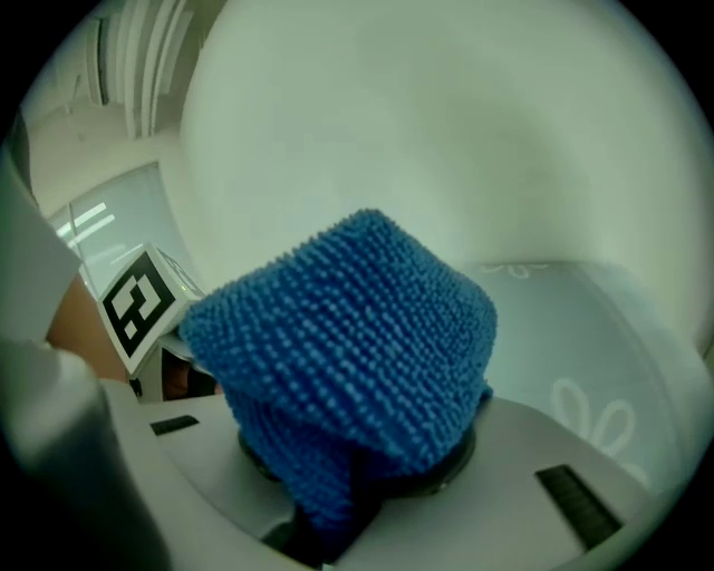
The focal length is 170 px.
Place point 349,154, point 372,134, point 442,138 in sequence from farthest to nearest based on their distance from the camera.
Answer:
point 349,154 → point 372,134 → point 442,138

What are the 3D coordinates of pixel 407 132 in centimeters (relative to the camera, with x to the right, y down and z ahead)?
(10.2, -31.8, 27.3)

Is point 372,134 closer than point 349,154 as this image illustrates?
Yes

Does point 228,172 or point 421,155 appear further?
point 228,172

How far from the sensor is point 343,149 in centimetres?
36.3

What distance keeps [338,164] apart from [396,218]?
0.214 m

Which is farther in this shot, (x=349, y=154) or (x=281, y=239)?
(x=281, y=239)

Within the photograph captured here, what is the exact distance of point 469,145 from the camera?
0.756 feet

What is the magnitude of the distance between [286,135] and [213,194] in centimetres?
57.1

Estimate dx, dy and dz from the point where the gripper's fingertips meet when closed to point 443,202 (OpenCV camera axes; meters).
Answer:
(0.187, -0.228, 0.210)

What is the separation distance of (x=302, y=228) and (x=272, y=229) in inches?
7.82

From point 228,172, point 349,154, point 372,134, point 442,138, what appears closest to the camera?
point 442,138

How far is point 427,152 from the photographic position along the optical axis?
0.278 meters

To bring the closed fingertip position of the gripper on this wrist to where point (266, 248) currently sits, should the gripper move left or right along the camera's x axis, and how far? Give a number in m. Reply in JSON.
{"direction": "left", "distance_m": 0.412}

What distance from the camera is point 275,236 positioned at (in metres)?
0.691

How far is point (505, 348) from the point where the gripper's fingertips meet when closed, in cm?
19.7

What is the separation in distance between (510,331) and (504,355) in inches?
1.48

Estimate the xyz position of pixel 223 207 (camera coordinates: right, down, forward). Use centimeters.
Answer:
(-67.2, -38.1, 66.6)

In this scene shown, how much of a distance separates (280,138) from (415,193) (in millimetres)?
489

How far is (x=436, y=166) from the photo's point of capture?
0.285 m

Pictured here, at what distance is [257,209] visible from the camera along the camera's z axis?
2.157ft

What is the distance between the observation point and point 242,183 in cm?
62.2

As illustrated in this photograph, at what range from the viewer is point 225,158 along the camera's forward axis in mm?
591

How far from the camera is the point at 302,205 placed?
53.2 cm

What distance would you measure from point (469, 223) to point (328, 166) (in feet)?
1.270

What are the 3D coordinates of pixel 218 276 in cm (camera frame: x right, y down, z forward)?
(-88.5, -5.2, 88.2)

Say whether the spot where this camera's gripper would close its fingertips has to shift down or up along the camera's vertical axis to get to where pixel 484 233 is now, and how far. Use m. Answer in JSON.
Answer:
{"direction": "up", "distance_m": 0.160}
